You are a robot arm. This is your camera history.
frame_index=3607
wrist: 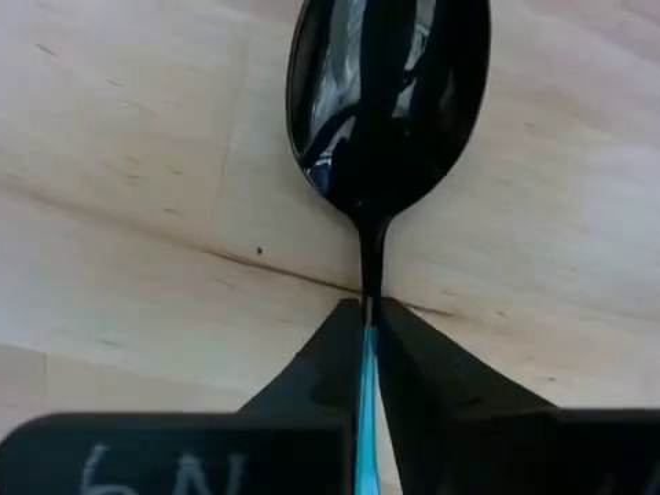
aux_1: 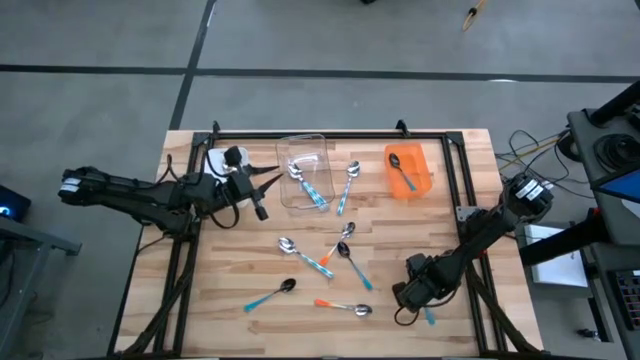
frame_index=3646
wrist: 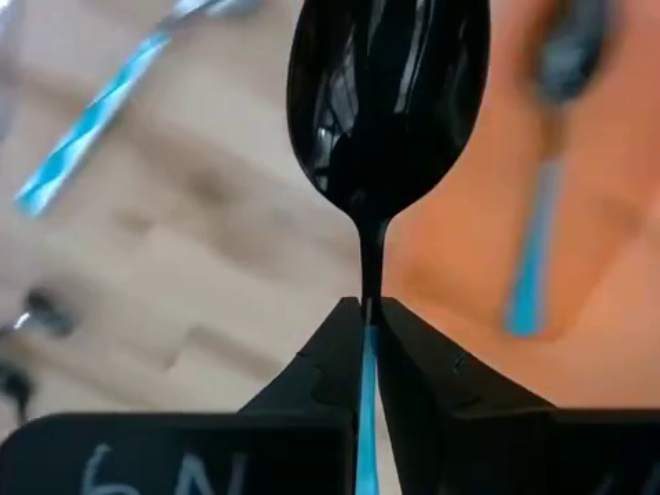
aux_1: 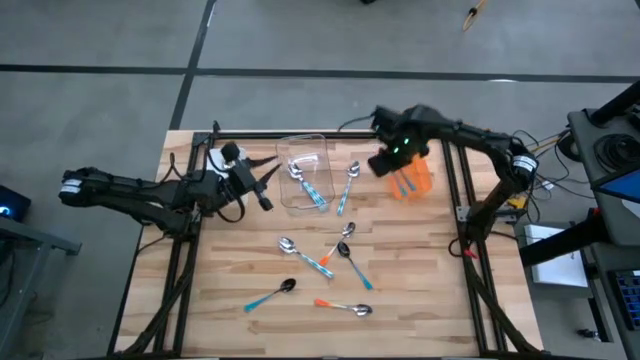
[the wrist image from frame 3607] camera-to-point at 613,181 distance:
0.09 m
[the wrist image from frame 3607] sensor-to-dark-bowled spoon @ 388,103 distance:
0.08 m
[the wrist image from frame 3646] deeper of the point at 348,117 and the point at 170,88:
the point at 170,88
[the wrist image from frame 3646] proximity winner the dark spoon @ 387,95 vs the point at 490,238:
the dark spoon @ 387,95
